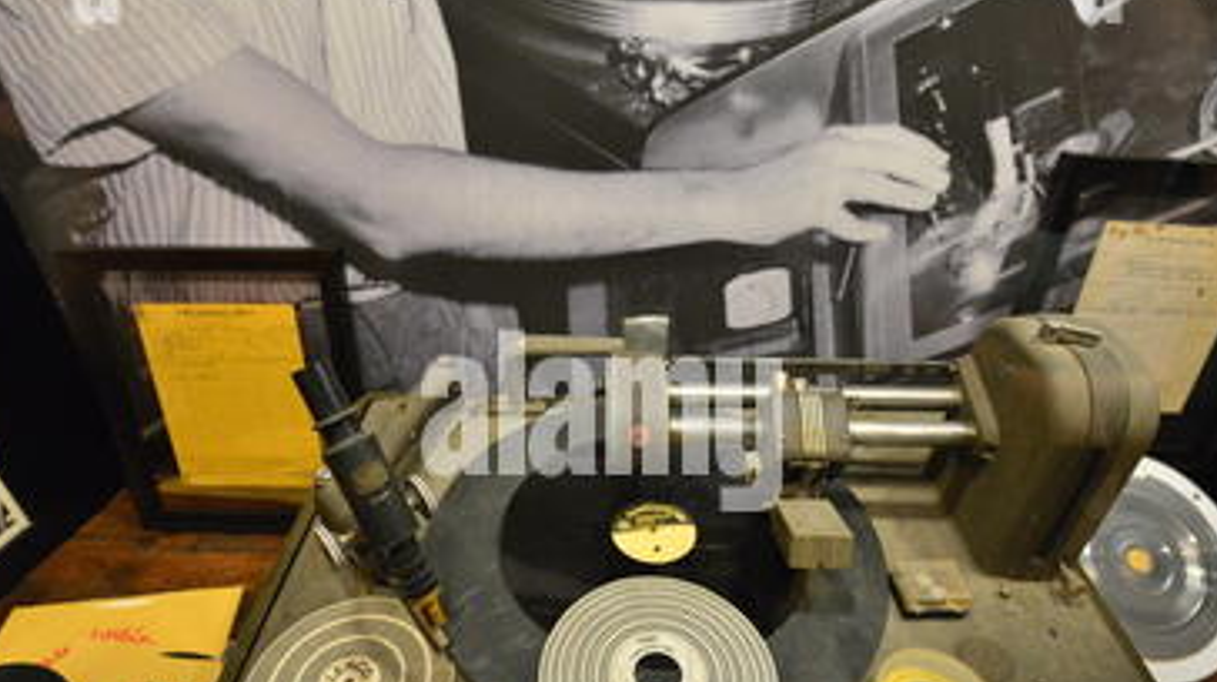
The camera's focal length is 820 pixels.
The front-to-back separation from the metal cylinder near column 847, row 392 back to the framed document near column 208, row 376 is 18 centimeters.
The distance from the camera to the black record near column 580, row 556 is 71 centimeters.
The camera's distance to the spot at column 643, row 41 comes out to 83 centimeters.
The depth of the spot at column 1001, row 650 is 66 centimeters.
